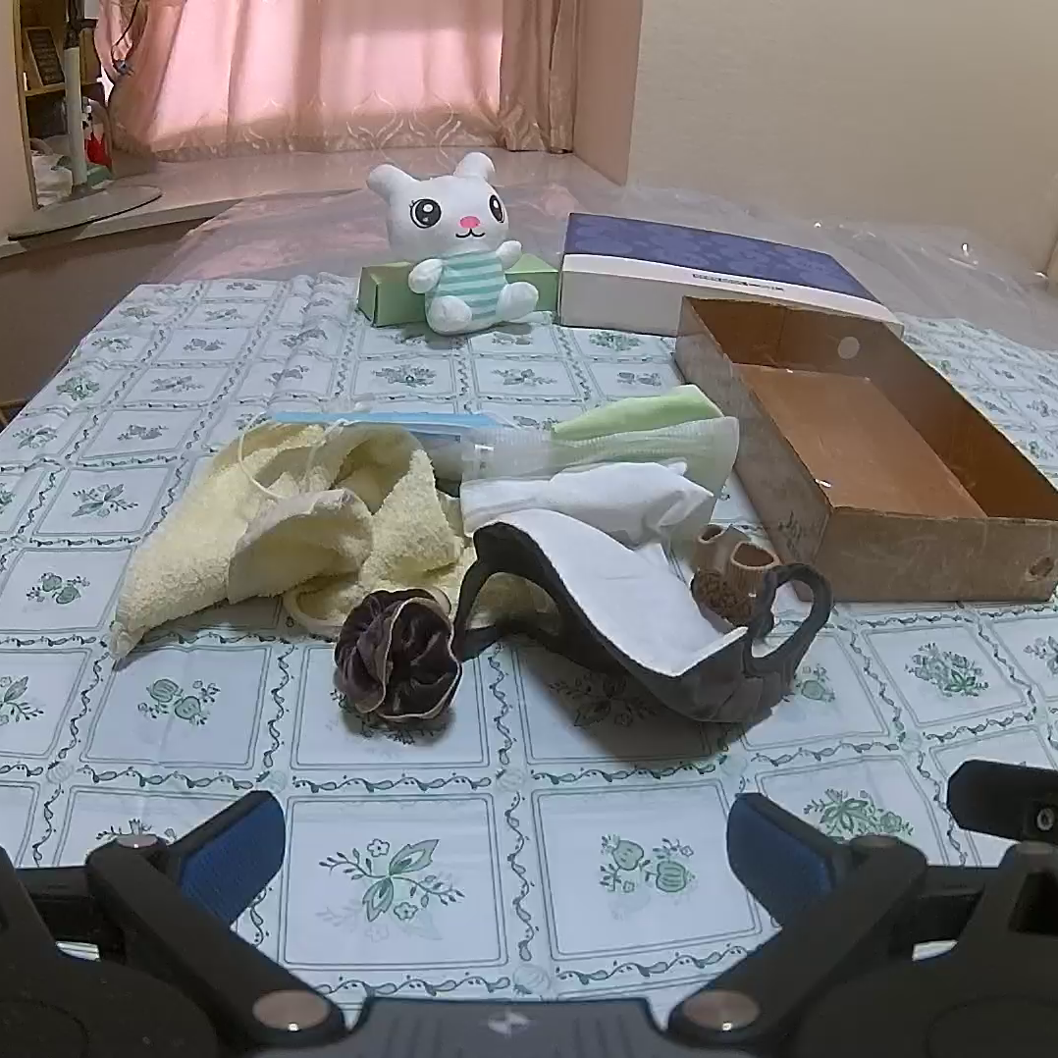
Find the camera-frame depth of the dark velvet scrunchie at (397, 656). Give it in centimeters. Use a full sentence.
The range from the camera to the dark velvet scrunchie at (397, 656) is 30.4 centimeters.

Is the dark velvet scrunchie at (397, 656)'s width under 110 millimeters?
yes

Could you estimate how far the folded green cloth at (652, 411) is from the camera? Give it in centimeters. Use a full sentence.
The folded green cloth at (652, 411) lies at roughly 37.5 centimeters from the camera.

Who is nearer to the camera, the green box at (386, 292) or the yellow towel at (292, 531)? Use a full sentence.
Checking the green box at (386, 292) against the yellow towel at (292, 531), the one with less depth is the yellow towel.

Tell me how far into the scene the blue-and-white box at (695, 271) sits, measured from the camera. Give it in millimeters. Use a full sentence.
The blue-and-white box at (695, 271) appears at a camera distance of 675 millimeters.

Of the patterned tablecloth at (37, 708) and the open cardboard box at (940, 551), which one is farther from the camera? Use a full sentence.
Between the open cardboard box at (940, 551) and the patterned tablecloth at (37, 708), the object deeper in the scene is the open cardboard box.

